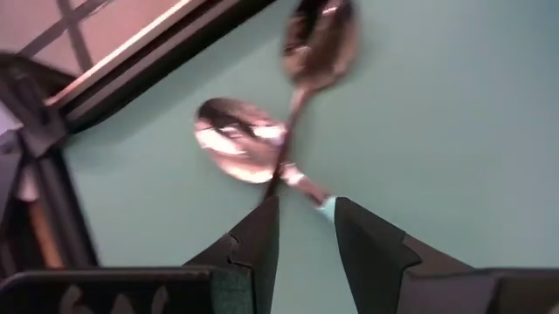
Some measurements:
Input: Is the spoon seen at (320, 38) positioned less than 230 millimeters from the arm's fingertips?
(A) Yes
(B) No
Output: A
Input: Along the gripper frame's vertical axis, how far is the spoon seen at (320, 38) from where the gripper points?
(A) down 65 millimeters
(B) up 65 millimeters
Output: B
